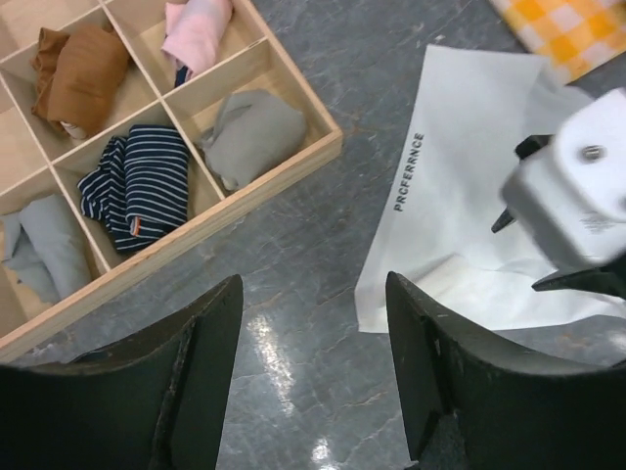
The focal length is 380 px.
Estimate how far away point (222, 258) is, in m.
0.356
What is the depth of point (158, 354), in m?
0.076
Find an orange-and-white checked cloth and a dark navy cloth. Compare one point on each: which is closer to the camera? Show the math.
Orange-and-white checked cloth: pixel (579, 33), depth ≈ 37.8 cm
Dark navy cloth: pixel (135, 191), depth ≈ 30.3 cm
Compare the depths: 30.3 < 37.8
Closer: dark navy cloth
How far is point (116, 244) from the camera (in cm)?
32.6
